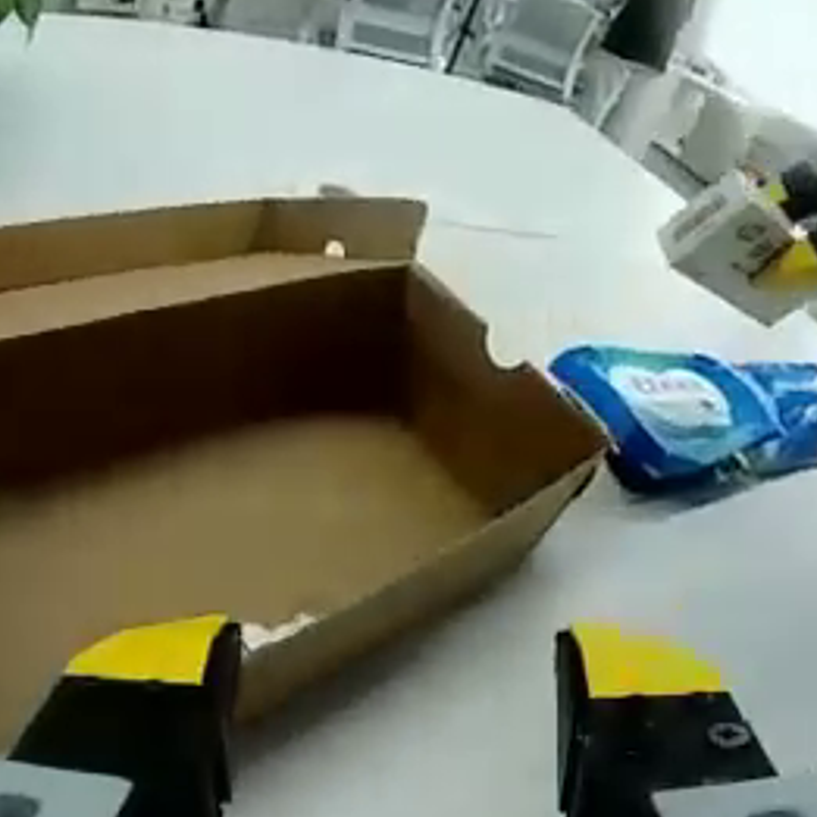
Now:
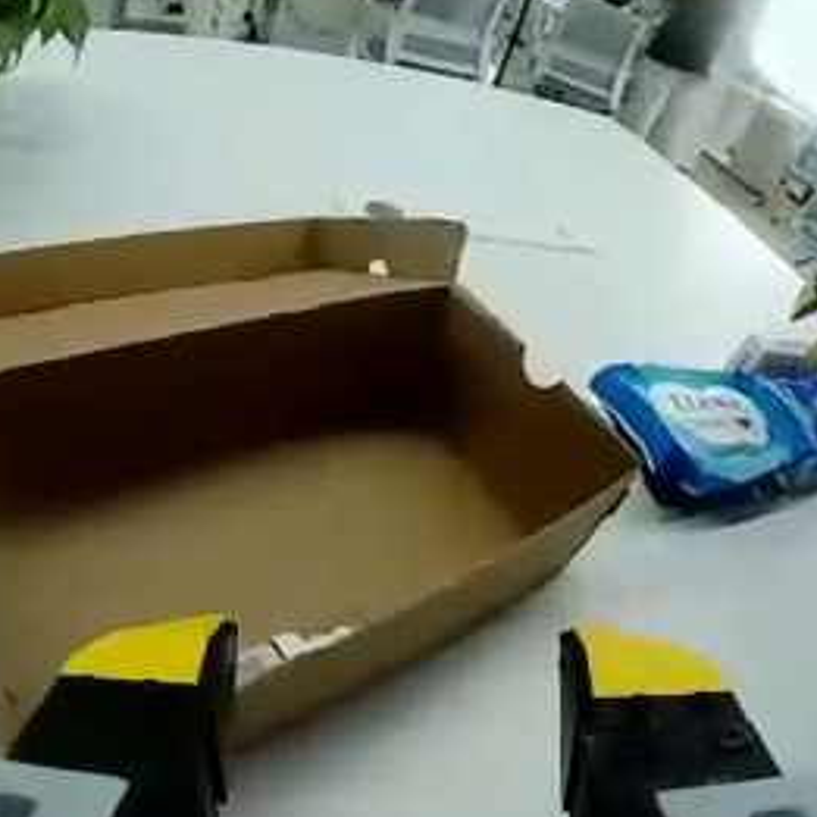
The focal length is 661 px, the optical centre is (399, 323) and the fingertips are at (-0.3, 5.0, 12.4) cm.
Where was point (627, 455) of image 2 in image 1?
[591, 437]
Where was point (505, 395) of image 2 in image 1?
[467, 377]
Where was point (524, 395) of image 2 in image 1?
[486, 377]
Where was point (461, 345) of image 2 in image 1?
[421, 326]
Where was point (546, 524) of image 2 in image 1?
[511, 507]
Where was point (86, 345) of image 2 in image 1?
[35, 327]
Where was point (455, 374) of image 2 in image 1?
[414, 355]
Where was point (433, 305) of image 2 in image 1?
[392, 285]
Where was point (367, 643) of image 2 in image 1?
[333, 631]
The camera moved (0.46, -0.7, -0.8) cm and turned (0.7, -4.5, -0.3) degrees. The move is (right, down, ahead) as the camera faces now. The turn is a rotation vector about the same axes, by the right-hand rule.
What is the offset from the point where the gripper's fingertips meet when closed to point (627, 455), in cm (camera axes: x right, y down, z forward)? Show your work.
Same point in image 1: (591, 437)
Lens distortion: too large to triangulate
Depth: about 30.3 cm
Right of the camera: about 11.1 cm
Down from the camera: about 6.4 cm
From the fingertips = (right, down, depth) - fingertips = (11.1, 6.4, 30.3) - (-0.3, 5.0, 12.4) = (11.4, 1.4, 17.9) cm
Would closing now pinch that exact spot? no
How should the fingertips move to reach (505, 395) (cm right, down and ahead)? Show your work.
Same point in image 1: (467, 377)
Lens distortion: too large to triangulate
Depth: about 35.5 cm
Right of the camera = (x - centre x) * depth / focal length = (505 - 399) * 35.5 / 661 = 5.7 cm
Down from the camera = (y - centre y) * depth / focal length = (395 - 323) * 35.5 / 661 = 3.9 cm
From the fingertips = (right, down, depth) - fingertips = (5.7, 3.9, 35.5) - (-0.3, 5.0, 12.4) = (6.0, -1.1, 23.1) cm
Would closing now pinch that exact spot? no
